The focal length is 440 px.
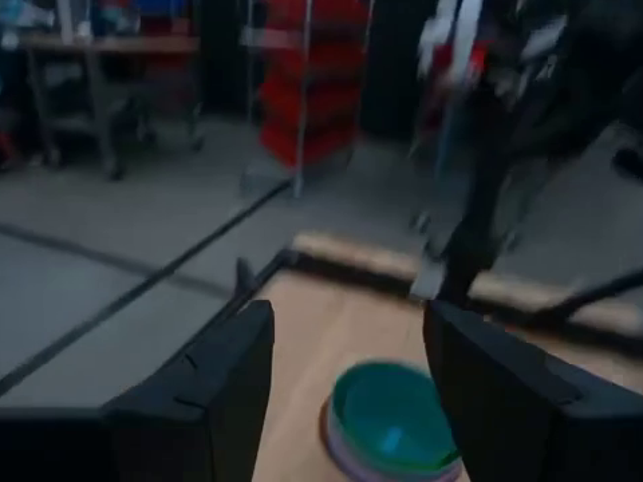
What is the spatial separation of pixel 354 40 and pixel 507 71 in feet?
10.360

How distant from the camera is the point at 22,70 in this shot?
3.250m

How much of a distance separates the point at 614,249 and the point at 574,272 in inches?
21.93

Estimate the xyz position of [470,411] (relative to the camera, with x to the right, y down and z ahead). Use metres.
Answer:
(0.029, 0.033, 0.083)

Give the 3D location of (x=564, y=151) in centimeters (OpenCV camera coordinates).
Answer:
(22.1, -8.1, 39.5)

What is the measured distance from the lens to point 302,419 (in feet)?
1.916

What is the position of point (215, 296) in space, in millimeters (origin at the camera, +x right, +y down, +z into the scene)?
(-517, 270, 2097)

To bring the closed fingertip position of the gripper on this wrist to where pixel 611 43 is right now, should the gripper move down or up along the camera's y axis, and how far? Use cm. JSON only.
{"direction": "up", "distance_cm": 17.7}

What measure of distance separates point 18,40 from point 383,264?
3550 mm

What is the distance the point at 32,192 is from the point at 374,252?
300.3cm

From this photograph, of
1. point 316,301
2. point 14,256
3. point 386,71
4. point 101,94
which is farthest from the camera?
point 386,71

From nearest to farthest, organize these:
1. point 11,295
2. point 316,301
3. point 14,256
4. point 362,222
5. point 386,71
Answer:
point 316,301, point 11,295, point 14,256, point 362,222, point 386,71

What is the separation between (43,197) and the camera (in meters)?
2.989

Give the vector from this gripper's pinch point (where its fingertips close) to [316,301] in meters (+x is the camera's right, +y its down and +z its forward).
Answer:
(-0.018, 0.097, 0.726)

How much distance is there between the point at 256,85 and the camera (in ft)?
10.406

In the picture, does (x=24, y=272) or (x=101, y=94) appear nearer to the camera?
(x=24, y=272)

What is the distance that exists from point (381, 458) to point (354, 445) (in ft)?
0.092

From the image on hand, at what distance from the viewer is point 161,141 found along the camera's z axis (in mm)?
4448

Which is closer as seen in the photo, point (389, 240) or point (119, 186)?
point (389, 240)

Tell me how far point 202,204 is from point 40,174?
1389 millimetres

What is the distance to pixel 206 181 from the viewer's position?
3550mm

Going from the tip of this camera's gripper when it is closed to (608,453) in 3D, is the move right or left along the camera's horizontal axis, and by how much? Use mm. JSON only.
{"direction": "right", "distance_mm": 25}

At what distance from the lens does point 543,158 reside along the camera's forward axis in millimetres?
406

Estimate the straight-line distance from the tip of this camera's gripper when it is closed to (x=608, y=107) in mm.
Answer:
369

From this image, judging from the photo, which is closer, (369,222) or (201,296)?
(201,296)

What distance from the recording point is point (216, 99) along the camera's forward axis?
458.9 centimetres

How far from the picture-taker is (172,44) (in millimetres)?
3644
